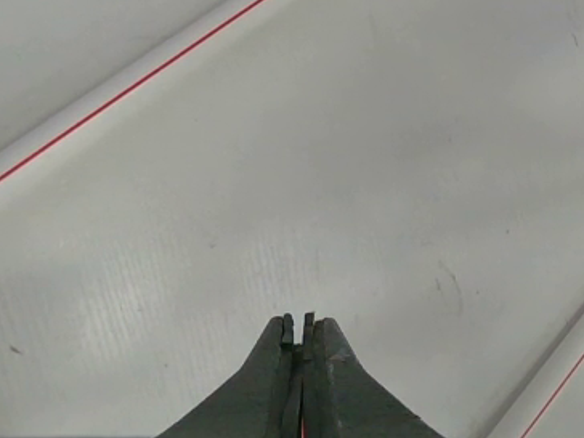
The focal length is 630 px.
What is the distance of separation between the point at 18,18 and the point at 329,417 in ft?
1.194

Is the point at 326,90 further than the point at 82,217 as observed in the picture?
Yes

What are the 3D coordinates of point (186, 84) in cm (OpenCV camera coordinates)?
(-6.8, -8.7, 41.5)

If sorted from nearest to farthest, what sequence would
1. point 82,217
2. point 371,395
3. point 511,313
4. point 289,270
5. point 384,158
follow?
point 371,395
point 82,217
point 289,270
point 384,158
point 511,313

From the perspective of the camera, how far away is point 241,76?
43.1 centimetres

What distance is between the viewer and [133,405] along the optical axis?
37.8 cm

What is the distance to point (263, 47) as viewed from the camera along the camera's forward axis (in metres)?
0.440

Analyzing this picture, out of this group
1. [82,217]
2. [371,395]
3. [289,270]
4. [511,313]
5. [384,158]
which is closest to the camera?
[371,395]

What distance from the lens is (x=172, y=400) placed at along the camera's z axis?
1.274ft

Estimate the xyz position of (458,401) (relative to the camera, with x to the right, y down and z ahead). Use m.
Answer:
(0.128, 0.141, 0.474)

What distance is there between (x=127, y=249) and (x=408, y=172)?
21.6 centimetres

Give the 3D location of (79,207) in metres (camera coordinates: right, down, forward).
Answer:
(-0.126, -0.006, 0.379)

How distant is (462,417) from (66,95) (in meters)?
0.362

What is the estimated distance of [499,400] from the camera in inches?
19.30

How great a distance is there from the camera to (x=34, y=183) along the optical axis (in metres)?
0.355

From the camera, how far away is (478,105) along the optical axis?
513 millimetres

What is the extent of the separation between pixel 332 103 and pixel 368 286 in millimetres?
134

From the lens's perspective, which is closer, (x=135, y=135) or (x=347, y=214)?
(x=135, y=135)

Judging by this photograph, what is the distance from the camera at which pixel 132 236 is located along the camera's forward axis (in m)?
0.389

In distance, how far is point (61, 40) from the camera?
1.265 feet

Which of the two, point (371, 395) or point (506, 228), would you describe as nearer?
point (371, 395)

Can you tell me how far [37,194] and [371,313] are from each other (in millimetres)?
235

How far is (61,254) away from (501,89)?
368mm
